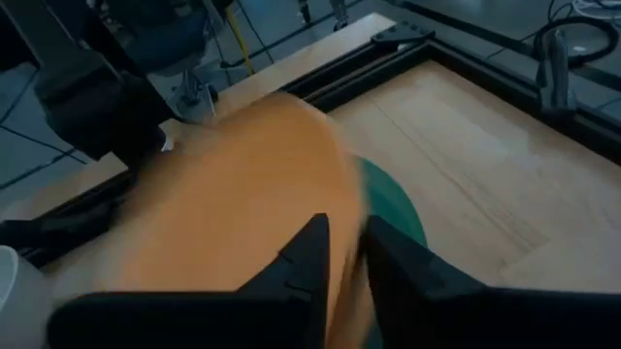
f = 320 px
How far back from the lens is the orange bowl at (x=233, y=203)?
The orange bowl at (x=233, y=203) sits 16.5 cm from the camera.
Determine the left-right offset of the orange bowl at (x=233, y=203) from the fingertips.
The sideways correction needed to align the end effector with the orange bowl at (x=233, y=203) is 5.2 cm left.
